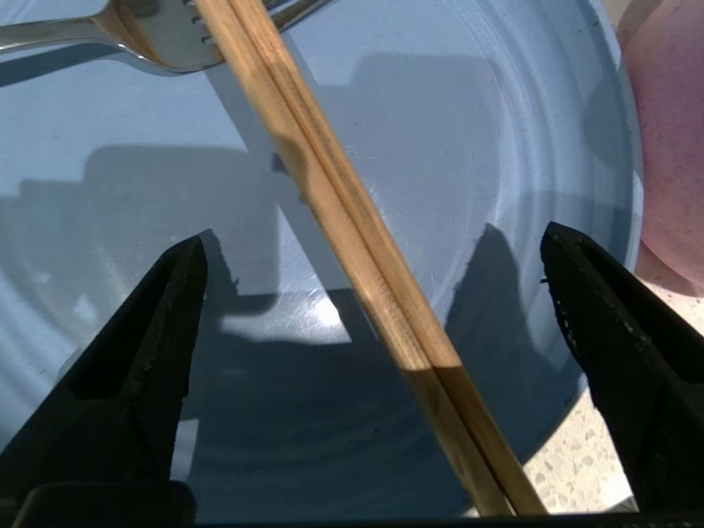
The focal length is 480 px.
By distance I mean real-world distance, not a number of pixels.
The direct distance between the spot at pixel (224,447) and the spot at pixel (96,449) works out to 6.6 cm.
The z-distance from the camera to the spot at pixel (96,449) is 6.5 cm.
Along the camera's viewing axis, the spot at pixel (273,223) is 13.5 cm out.
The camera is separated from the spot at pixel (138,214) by 12.8 cm.
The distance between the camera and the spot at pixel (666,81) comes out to 11.7 cm.
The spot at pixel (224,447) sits 12.7 cm from the camera.
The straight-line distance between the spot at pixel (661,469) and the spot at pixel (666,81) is 9.2 cm.
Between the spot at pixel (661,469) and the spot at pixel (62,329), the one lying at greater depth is the spot at pixel (62,329).
